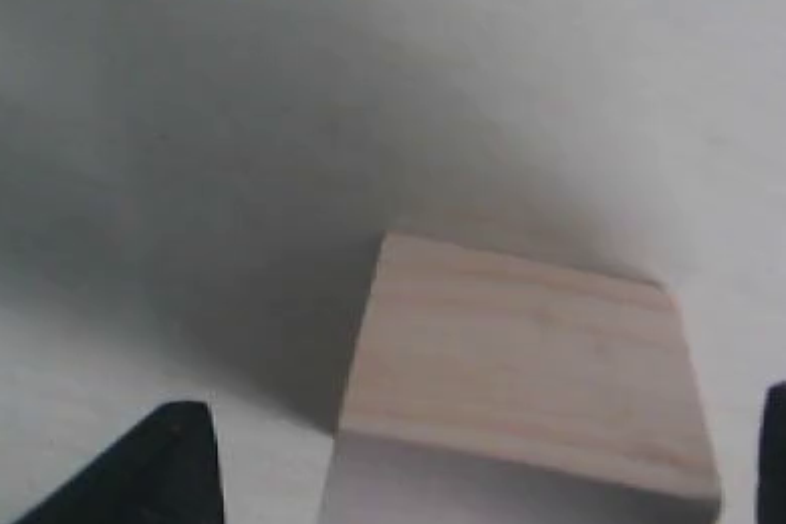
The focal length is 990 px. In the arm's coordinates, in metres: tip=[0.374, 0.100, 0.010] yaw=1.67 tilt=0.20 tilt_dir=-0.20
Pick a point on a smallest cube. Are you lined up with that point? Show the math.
Smallest cube: pixel (527, 361)
Where the gripper would land: (485, 470)
Error right in the picture ≈ 0.004 m
Error up in the picture ≈ 0.015 m
Picture right, in the arm's axes = (cos(yaw), sin(yaw)) = (cos(1.67), sin(1.67)) = (-0.099, 0.995)
Picture up, in the arm's axes = (-sin(yaw), cos(yaw)) = (-0.995, -0.099)
Move = error right × picture right + error up × picture up = 0.004 × (-0.099, 0.995) + 0.015 × (-0.995, -0.099) = (-0.015, 0.002) m
Goal = tip + move = (0.374, 0.100) + (-0.015, 0.002) = (0.359, 0.102) m
Distance to move = √((-0.015)² + 0.002²) = 0.015 m
Lined up (within 0.02 m)? 0.015 < 0.02, so yes
